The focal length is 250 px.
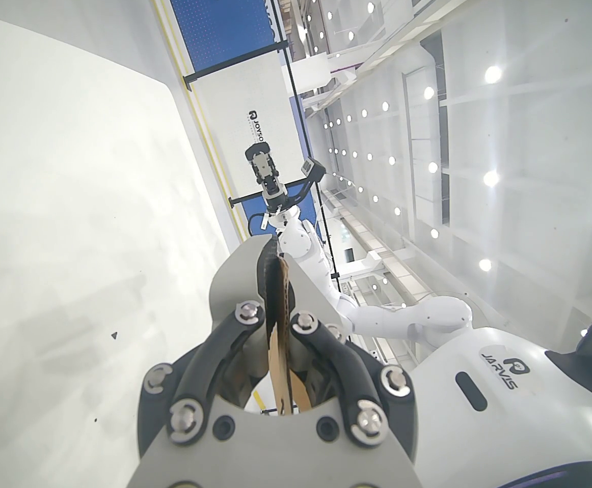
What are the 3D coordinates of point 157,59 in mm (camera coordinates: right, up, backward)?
(-1202, 1613, -2026)

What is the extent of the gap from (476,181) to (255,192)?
372.8cm

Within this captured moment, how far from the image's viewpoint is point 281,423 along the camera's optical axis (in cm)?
5.8

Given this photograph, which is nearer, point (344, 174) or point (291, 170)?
point (291, 170)

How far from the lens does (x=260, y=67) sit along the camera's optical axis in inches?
104.26

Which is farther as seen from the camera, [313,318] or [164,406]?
[313,318]

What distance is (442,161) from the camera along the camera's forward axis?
15.622ft

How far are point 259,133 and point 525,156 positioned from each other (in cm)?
367.1

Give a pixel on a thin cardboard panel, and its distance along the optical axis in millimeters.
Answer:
(277, 329), 110 millimeters

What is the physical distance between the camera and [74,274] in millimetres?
222

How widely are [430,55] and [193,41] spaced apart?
4.087m

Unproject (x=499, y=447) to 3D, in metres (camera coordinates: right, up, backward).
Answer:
(0.286, -0.282, -0.314)

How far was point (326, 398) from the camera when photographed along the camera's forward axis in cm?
7.6

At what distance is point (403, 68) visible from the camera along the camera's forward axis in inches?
195.20

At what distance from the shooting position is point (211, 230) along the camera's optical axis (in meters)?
0.657

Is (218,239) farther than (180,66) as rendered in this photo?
No

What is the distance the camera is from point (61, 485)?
0.145m

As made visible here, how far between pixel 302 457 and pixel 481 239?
211.71 inches
